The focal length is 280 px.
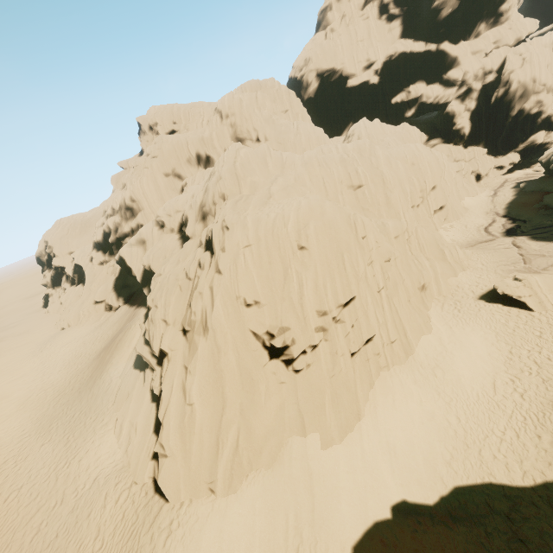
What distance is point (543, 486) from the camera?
34.4ft

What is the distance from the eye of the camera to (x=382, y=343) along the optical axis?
606 inches

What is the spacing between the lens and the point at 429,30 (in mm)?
42750

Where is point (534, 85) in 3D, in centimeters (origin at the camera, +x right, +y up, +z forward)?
(3626, 2679, 3888)

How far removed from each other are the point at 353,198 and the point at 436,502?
23.5 meters

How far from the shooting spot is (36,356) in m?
30.0

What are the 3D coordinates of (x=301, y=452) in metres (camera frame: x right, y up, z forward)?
(1.10, -7.59, 11.94)

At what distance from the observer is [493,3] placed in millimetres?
39781

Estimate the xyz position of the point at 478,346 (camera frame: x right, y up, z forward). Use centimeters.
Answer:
(1240, -433, 1700)

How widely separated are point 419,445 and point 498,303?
13232 millimetres

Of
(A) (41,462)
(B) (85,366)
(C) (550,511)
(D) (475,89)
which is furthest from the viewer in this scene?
(D) (475,89)

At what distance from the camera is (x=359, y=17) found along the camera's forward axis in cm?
4953

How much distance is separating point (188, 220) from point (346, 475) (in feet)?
67.9

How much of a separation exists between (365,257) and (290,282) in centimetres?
529

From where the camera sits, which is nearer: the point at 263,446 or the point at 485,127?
the point at 263,446

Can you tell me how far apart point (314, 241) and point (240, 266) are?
413 centimetres

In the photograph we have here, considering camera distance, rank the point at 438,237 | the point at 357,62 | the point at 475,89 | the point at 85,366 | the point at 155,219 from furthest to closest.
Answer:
the point at 357,62 → the point at 475,89 → the point at 155,219 → the point at 438,237 → the point at 85,366

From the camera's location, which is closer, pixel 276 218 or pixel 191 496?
pixel 191 496

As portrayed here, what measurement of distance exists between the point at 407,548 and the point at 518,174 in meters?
54.2

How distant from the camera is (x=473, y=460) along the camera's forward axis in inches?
466

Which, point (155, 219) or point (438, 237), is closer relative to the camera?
point (438, 237)

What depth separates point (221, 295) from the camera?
13875 mm

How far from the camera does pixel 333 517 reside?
10453 mm
